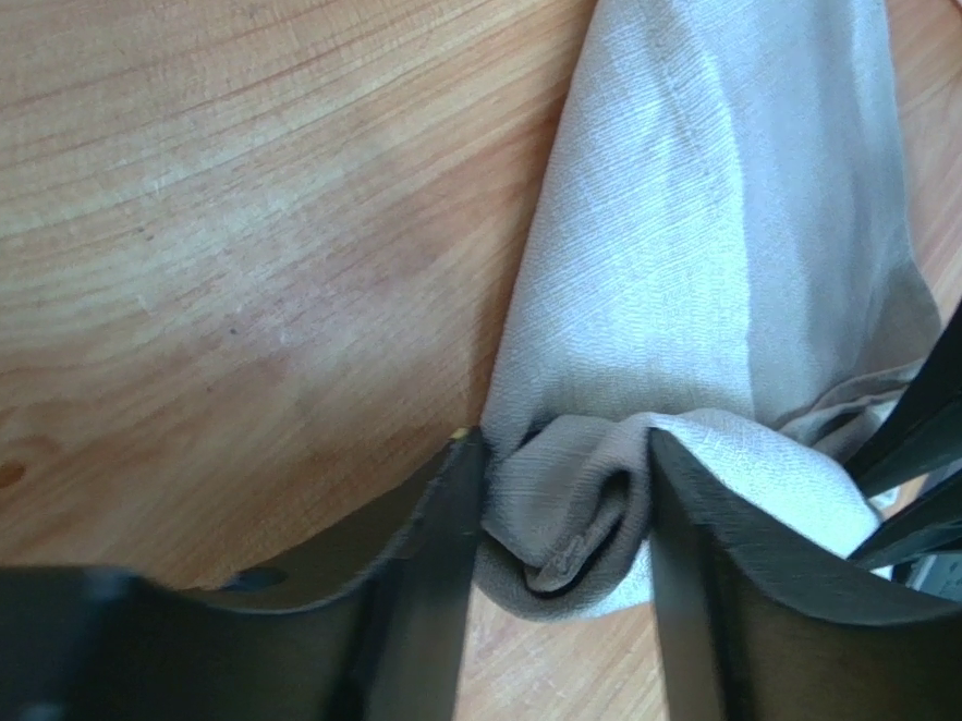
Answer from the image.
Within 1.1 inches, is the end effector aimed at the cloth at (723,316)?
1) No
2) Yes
1
